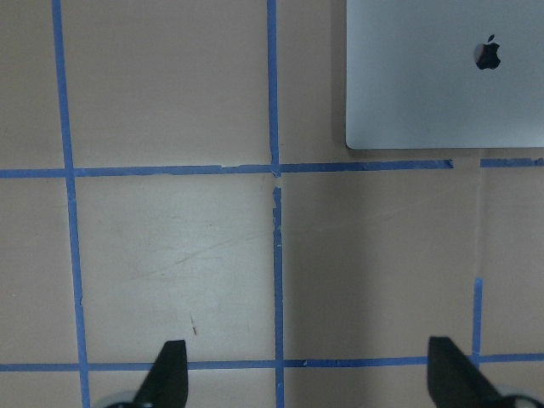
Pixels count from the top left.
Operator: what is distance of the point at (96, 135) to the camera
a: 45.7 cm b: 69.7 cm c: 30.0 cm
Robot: a
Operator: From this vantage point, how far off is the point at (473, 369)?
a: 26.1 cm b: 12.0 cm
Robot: b
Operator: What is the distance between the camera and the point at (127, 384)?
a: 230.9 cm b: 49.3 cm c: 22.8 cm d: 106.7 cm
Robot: b
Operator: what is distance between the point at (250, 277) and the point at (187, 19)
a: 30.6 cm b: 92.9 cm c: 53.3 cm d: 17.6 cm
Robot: a
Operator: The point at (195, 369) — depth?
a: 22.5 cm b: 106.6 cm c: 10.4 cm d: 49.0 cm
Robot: d
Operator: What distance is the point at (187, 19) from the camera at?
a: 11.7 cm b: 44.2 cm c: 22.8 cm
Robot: b
